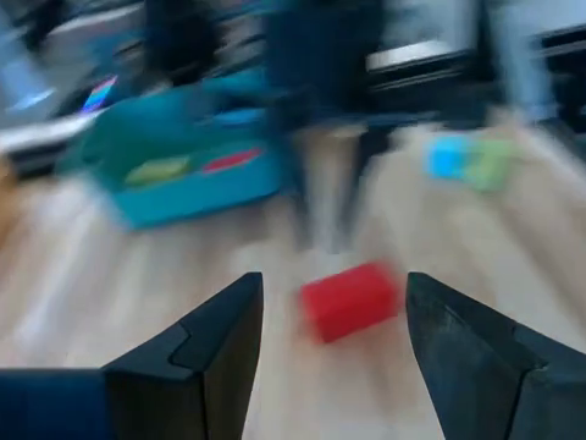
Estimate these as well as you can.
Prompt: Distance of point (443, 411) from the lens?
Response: Around 0.084 metres

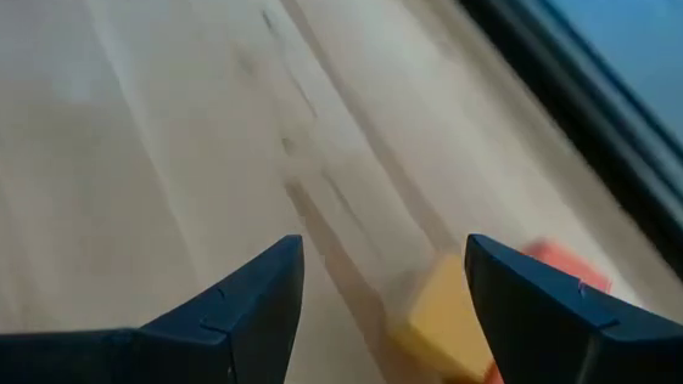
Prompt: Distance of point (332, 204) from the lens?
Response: Around 0.165 metres

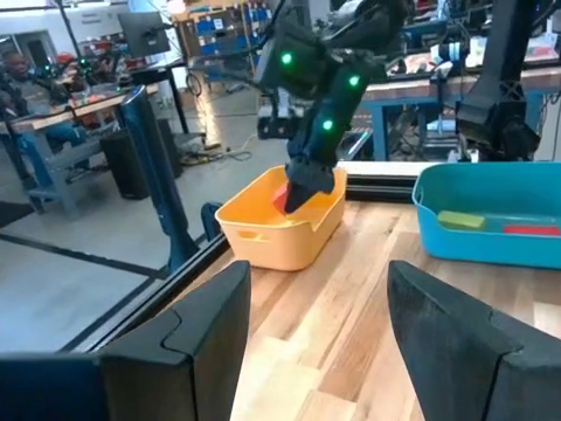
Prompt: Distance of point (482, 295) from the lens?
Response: Around 0.404 metres

